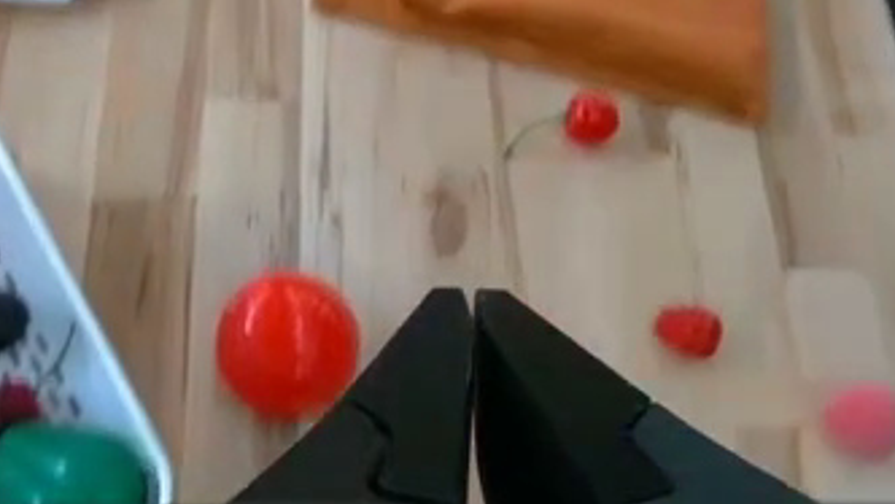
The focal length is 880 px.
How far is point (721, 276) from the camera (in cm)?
39.7
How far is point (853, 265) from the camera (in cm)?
40.9
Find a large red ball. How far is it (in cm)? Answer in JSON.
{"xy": [287, 324], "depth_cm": 32.1}
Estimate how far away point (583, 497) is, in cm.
6.2
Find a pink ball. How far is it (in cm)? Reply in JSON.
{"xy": [863, 416], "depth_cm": 36.1}
